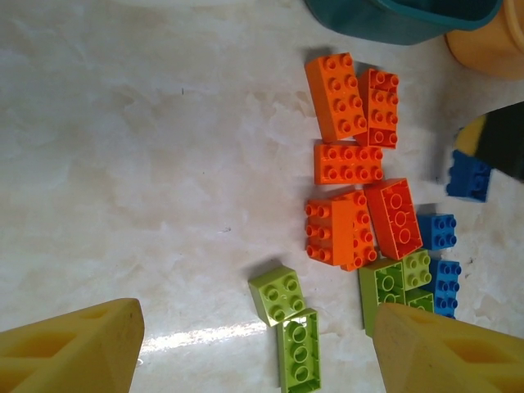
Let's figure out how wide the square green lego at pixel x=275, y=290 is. 0.036 meters.
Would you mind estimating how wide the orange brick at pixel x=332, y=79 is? 0.036 meters.
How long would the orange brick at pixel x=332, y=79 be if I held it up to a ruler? 0.063 meters.
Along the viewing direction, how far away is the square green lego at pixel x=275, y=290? 0.224 meters.
